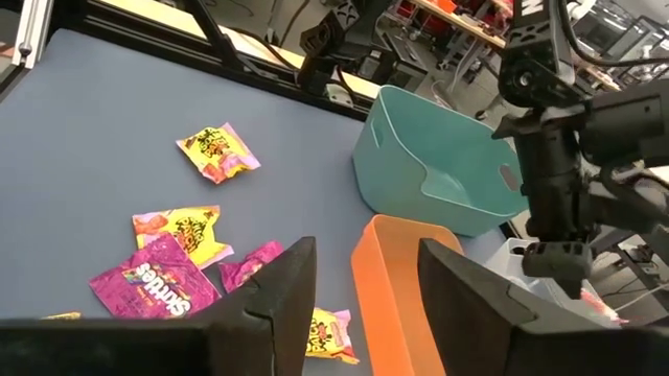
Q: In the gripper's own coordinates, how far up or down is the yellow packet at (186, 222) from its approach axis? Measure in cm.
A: Down 8.8 cm
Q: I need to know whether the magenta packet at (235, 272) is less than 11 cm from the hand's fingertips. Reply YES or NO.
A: NO
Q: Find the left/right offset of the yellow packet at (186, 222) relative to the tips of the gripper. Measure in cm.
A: Left 15.4 cm
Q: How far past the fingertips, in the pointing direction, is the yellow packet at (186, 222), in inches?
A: 7.7 in
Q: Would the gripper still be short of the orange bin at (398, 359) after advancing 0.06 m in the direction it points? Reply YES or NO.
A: YES
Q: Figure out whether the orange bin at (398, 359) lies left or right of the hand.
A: Right
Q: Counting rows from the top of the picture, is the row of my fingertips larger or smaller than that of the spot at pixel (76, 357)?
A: Smaller
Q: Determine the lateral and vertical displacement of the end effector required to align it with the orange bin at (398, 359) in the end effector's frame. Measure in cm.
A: Right 4.2 cm and down 18.3 cm
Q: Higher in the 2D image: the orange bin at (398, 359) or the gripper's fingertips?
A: The gripper's fingertips
